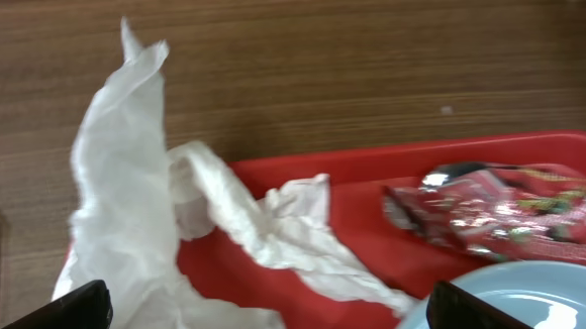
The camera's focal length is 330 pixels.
Question: Tell me whether the red snack wrapper is left or right of the end effector.
Answer: right

Question: Should you shift left or right to be lined up with the pale blue plate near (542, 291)?
Answer: right

Question: Could you estimate how far the pale blue plate is from the camera, in inches?
Answer: 6.1 inches

Question: How much does the wrist need to advance for the fingertips to be even with the red snack wrapper, in inches?
Answer: 2.8 inches

